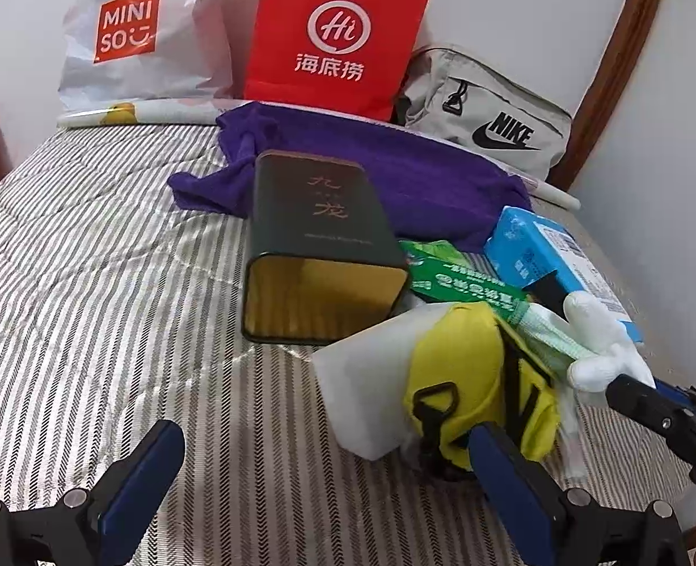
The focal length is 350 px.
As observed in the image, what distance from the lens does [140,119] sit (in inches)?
14.10

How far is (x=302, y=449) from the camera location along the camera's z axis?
150 millimetres

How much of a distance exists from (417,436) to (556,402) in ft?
0.261

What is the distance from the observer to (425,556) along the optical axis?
124mm

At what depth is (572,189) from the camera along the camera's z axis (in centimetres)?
72.5

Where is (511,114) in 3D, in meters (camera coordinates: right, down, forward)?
(0.278, -0.292, 0.496)

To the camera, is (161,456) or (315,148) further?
(315,148)

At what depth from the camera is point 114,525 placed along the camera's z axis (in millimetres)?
51

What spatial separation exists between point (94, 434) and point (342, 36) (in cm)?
51.9

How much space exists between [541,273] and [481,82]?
15.49 inches

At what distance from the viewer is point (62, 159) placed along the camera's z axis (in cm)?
28.2

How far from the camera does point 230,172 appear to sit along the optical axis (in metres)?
0.245

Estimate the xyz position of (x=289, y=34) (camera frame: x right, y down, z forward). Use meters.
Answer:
(-0.074, -0.350, 0.391)

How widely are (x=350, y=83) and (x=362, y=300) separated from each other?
0.416 meters

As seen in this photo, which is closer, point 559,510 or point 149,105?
point 559,510

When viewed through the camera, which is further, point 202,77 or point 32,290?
point 202,77

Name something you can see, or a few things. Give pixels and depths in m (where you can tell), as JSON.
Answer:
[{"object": "white Miniso bag", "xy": [135, 26]}, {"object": "dark tin", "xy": [316, 248], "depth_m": 0.157}, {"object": "grey Nike bag", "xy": [492, 106], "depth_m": 0.484}, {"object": "glove", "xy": [597, 344], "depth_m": 0.140}, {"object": "white foam block", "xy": [367, 378], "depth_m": 0.139}, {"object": "yellow pouch", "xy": [469, 373], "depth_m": 0.129}]

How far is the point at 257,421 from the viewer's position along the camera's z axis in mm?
154
